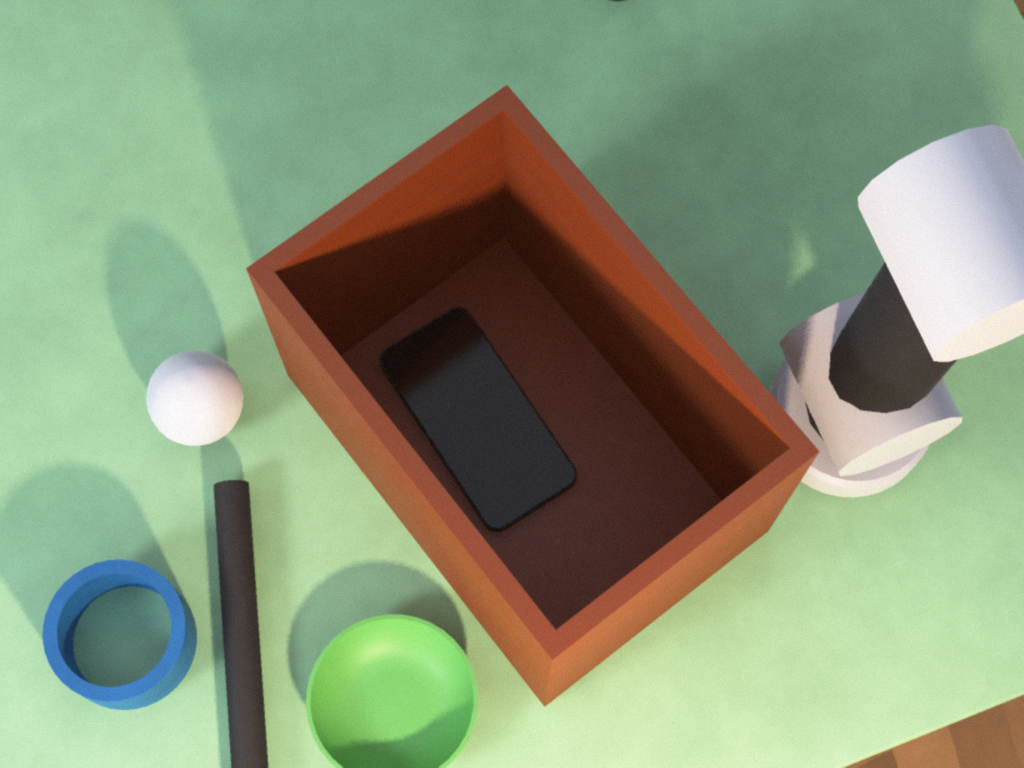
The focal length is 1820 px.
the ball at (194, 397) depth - 4.1 feet
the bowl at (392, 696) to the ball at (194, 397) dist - 0.8 feet
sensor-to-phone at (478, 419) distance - 4.2 feet
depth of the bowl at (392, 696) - 4.1 feet
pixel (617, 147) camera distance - 4.5 feet
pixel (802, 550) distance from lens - 4.2 feet
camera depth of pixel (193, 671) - 4.1 feet
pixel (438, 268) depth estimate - 4.3 feet
